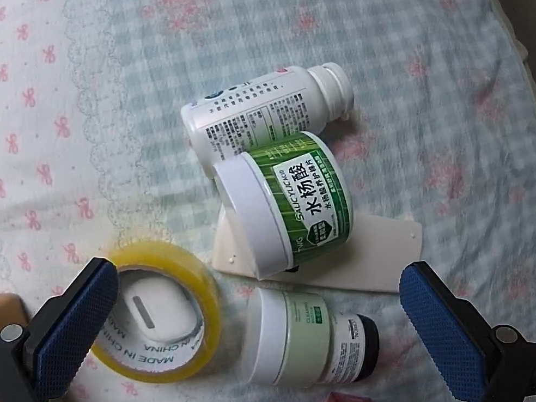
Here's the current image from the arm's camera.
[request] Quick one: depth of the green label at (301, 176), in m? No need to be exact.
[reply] 0.16 metres
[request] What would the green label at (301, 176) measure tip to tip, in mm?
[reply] 60 millimetres
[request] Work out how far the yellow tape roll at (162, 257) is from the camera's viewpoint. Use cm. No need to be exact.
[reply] 19 centimetres
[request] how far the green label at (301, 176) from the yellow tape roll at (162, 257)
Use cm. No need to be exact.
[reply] 10 centimetres
